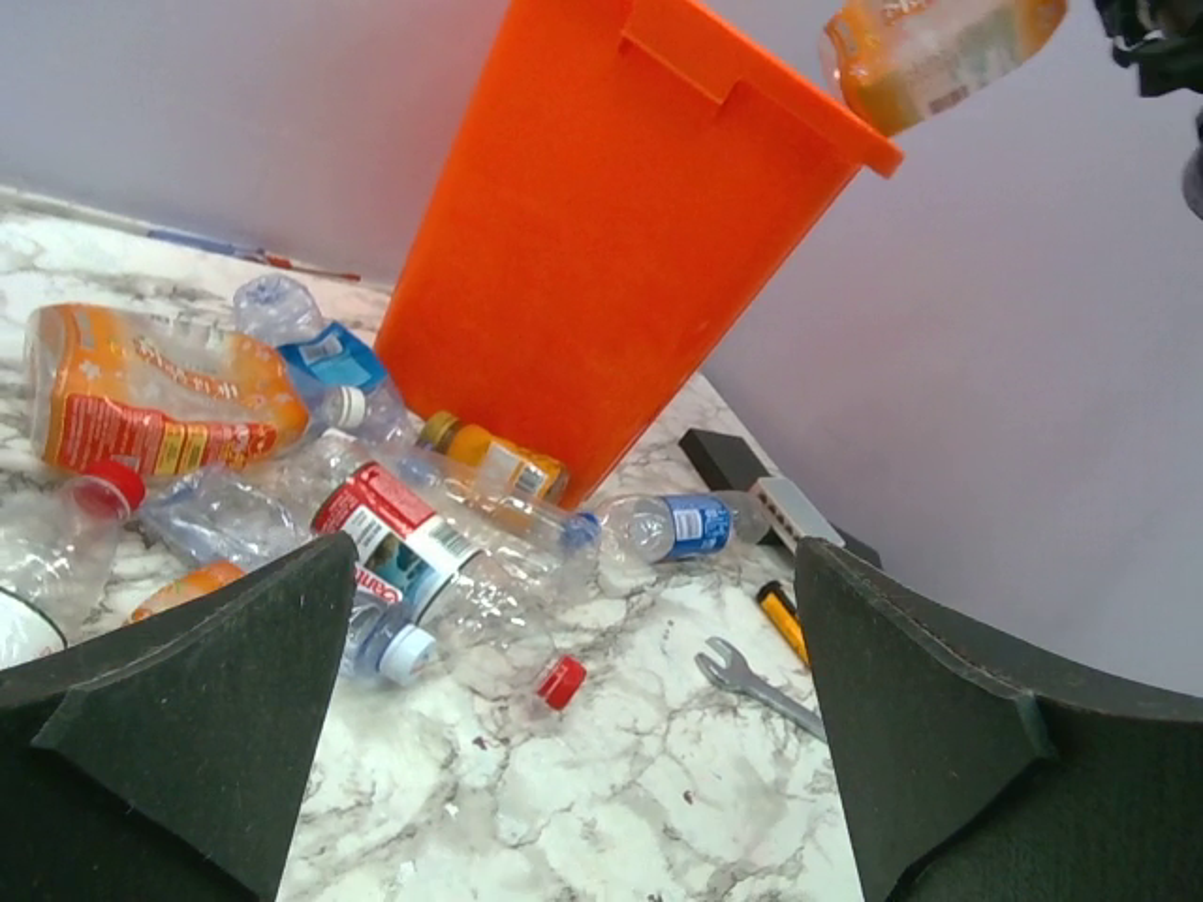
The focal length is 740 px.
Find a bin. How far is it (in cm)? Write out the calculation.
Pixel: (641, 164)
Opposite edges: (458, 136), (728, 330)
Apparent size = sqrt((728 - 458)**2 + (330 - 136)**2) = 332 px
True size ~ 24.1 cm
Distance from the camera = focal length * true size / apparent size = 740 * 24.1 / 332 = 53.7 cm
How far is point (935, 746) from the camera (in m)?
0.09
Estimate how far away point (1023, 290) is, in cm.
80.7
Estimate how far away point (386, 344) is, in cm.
62.4
